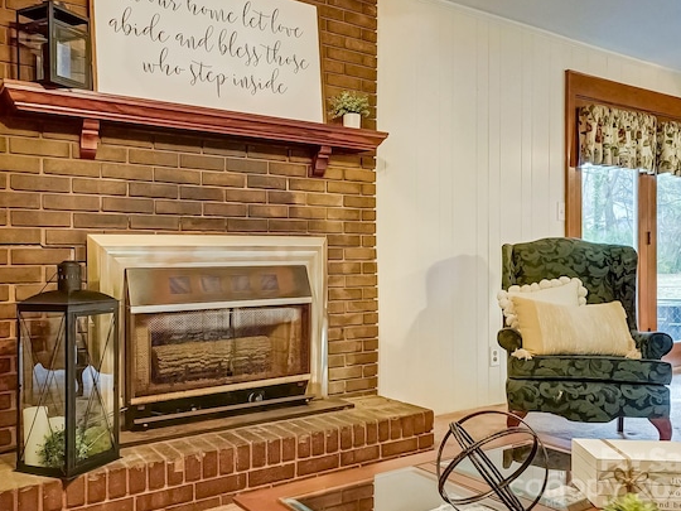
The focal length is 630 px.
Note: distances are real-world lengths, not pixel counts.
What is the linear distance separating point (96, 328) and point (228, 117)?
3.25 ft

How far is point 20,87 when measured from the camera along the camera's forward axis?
2108mm

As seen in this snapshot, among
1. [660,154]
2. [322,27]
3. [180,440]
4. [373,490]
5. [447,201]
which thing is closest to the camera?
[373,490]

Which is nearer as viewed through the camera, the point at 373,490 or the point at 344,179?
the point at 373,490

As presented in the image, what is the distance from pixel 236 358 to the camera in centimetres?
268

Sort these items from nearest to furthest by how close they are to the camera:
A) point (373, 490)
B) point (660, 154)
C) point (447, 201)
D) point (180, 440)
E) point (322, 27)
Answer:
point (373, 490) < point (180, 440) < point (322, 27) < point (447, 201) < point (660, 154)

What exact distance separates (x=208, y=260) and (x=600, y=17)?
2.77 meters

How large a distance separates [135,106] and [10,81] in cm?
43

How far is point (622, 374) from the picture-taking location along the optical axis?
2.75 metres

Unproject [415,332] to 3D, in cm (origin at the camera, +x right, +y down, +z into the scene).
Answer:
(41, 42, 344)

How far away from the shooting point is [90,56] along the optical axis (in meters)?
2.40

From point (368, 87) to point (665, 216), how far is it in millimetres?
3018

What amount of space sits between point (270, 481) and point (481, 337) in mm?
1786

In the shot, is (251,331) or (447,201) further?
(447,201)

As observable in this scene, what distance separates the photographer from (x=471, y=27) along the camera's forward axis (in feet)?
12.0

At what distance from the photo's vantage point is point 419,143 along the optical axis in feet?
11.4

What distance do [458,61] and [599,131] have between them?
124 centimetres

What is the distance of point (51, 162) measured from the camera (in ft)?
7.65

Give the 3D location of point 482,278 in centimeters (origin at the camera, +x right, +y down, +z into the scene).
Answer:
(84, 13, 375)

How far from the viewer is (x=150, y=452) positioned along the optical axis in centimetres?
220

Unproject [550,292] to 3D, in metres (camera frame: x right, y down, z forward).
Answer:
(1.01, 0.18, 3.06)

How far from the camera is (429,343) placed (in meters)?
3.49

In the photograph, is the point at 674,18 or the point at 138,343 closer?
the point at 138,343
